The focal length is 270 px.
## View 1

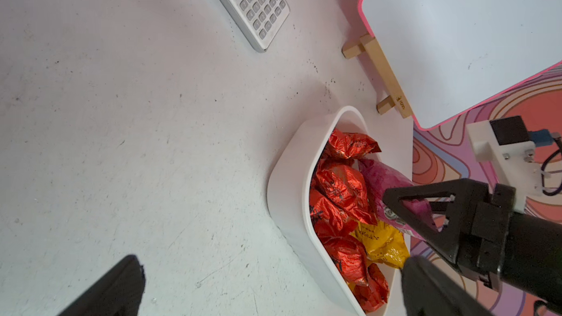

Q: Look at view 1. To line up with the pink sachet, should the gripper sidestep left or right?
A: right
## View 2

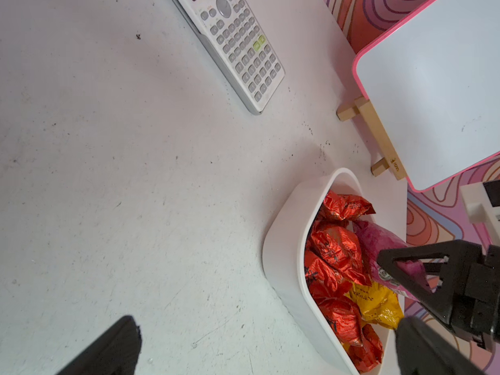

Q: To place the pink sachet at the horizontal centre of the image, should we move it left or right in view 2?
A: left
